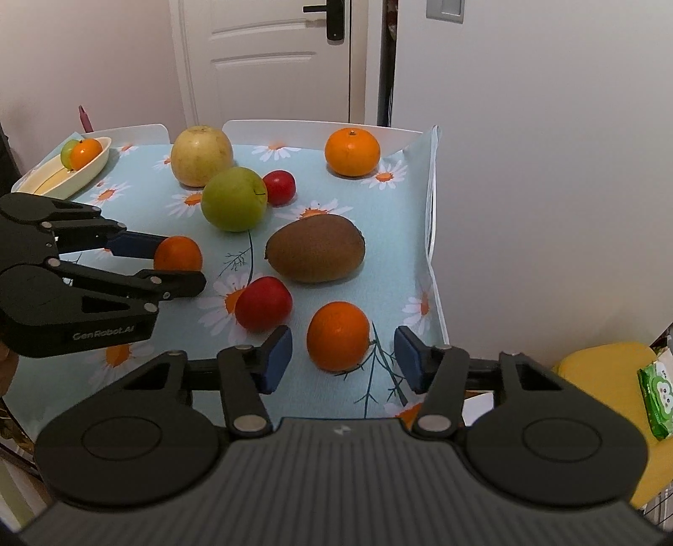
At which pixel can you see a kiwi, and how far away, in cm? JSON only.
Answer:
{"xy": [316, 248], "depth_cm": 19.8}

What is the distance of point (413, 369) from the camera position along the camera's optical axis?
100mm

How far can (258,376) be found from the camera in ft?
0.292

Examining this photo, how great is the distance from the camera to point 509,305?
1.945ft

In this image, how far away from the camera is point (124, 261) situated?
0.232 m

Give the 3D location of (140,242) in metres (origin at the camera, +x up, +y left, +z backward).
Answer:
(0.011, 0.140, -0.189)

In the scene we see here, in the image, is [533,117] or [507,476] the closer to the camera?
[507,476]

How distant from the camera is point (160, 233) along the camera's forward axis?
261 millimetres

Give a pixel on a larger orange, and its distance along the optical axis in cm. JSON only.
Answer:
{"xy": [352, 151], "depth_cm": 30.7}

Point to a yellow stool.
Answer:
[606, 378]

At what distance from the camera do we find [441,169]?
1.413 ft

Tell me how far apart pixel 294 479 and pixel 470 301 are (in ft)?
2.081

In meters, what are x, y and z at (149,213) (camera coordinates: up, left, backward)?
(0.047, 0.202, -0.287)

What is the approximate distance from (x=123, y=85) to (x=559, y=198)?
1445 mm

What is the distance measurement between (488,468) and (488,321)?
0.681 metres

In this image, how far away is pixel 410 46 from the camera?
12.65 inches

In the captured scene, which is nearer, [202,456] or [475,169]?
[202,456]

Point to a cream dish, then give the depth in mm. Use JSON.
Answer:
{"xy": [91, 170], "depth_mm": 332}

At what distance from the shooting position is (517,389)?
0.064 metres

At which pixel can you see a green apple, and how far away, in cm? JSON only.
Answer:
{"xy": [234, 199], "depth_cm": 22.9}

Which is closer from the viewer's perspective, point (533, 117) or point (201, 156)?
point (201, 156)

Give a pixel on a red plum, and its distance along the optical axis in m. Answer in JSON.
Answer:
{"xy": [263, 303], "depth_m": 0.177}

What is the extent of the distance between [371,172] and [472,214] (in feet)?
0.753
